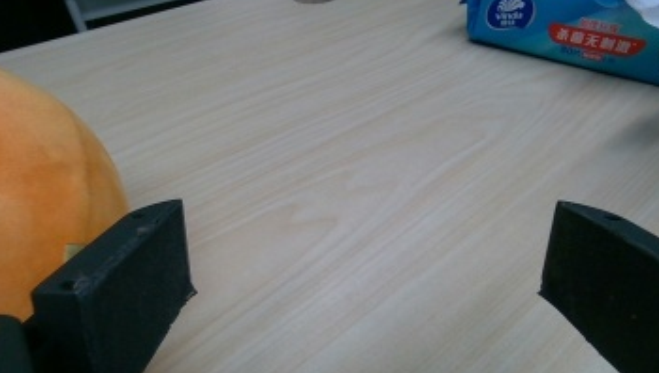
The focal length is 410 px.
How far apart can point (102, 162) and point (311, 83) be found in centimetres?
19.6

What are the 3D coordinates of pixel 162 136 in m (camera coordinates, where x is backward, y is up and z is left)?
(-0.261, 0.032, 0.106)

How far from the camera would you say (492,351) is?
14.8 centimetres

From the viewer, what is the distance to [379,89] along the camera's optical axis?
295 mm

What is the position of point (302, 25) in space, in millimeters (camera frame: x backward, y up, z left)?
(-396, 156, 26)

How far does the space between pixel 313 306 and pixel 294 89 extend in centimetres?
18.2

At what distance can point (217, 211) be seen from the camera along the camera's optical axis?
208mm

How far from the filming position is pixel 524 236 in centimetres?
18.8

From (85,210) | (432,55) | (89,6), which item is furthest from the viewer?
(89,6)

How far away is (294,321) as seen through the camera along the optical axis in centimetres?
16.0

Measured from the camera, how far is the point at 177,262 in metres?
0.089

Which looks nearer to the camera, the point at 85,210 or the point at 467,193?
the point at 85,210

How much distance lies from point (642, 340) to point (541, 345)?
8.7 cm

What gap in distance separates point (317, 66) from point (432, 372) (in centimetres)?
24.9

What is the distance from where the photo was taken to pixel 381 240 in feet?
0.623

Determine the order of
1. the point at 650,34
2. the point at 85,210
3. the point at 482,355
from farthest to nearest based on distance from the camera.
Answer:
the point at 650,34 > the point at 482,355 > the point at 85,210

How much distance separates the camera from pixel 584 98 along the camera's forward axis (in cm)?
27.5

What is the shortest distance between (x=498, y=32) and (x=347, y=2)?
0.179 m

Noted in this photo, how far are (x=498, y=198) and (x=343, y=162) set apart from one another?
84mm

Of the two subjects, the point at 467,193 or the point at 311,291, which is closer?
the point at 311,291

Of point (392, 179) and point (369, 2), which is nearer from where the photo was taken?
point (392, 179)

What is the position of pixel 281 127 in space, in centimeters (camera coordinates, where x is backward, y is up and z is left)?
(-26.4, 3.8, 3.1)

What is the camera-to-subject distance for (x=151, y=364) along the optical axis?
14.9 cm
